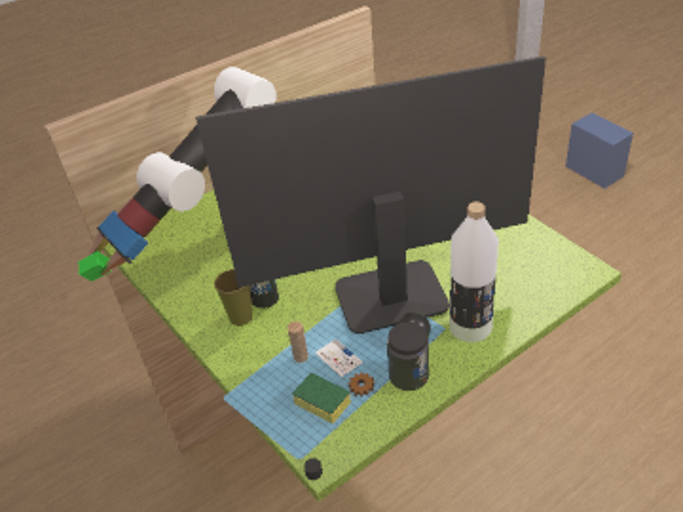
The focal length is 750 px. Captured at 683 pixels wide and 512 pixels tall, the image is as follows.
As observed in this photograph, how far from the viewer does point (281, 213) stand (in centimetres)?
139.5

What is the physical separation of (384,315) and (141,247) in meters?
0.494

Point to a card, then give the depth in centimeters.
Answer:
[338, 357], 149.5 centimeters

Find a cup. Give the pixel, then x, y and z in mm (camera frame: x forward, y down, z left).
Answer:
(234,302), at (1530, 94, 212)

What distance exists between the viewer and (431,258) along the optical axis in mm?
1690

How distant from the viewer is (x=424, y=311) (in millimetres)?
1554

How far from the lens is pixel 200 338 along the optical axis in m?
1.570

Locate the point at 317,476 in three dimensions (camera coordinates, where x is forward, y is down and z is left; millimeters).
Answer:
(1292, 380, 40)

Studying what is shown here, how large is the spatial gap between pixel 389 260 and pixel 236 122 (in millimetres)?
425

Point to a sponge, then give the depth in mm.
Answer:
(321,397), 1384 mm

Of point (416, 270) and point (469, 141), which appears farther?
point (416, 270)

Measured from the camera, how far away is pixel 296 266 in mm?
1486

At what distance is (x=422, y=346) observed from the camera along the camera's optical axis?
1.344 m

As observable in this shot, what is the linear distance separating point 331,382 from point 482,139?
1.756ft

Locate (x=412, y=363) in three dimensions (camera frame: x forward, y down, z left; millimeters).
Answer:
(1356, 195, -130)

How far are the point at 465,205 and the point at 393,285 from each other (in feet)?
0.726

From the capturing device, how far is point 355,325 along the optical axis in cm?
154.4

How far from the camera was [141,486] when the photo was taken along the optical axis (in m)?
2.330

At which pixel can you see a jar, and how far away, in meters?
(408, 355), 1.348 meters
